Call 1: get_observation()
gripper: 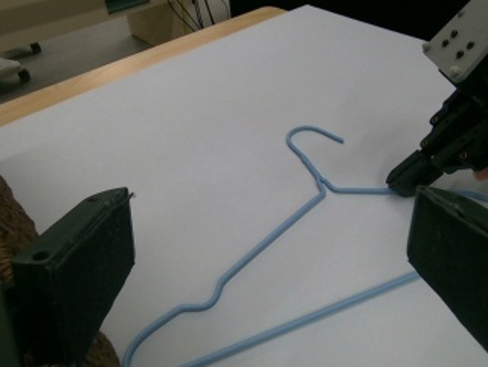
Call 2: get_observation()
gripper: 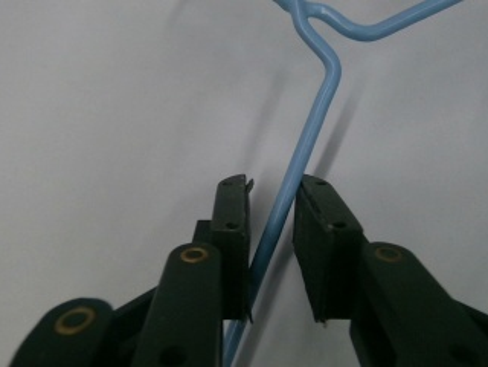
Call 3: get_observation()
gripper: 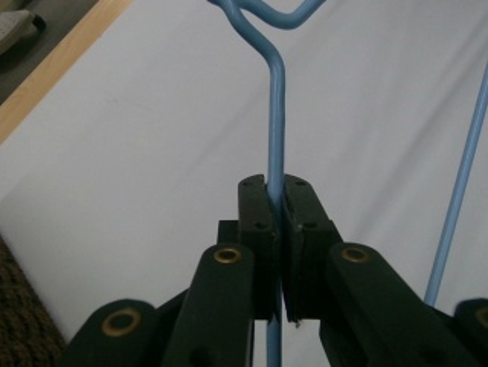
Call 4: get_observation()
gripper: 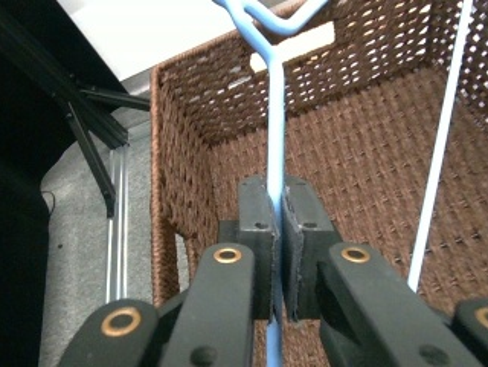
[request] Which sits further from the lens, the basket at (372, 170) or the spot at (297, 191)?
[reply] the basket at (372, 170)
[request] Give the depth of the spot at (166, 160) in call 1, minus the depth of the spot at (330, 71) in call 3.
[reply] 79 mm
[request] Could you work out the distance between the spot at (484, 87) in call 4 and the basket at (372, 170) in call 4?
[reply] 107 mm
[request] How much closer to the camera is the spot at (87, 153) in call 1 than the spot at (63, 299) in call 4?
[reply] 696 mm
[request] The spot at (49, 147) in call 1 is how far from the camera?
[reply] 361 mm
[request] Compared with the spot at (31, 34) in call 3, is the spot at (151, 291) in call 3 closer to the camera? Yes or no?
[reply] yes
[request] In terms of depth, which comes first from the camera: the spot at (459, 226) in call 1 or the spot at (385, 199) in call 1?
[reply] the spot at (459, 226) in call 1
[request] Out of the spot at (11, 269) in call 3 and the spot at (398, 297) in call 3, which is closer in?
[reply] the spot at (398, 297) in call 3
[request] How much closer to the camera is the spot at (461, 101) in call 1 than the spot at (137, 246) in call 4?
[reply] 805 mm
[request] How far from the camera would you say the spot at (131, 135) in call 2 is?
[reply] 131 mm
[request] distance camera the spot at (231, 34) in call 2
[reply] 134 mm
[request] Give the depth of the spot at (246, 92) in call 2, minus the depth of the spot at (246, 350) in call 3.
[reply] 78 mm
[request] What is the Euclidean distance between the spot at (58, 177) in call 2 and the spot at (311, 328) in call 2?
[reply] 111 mm
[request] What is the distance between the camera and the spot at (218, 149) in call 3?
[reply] 271 mm
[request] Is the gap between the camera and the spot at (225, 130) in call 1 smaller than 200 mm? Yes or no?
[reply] no
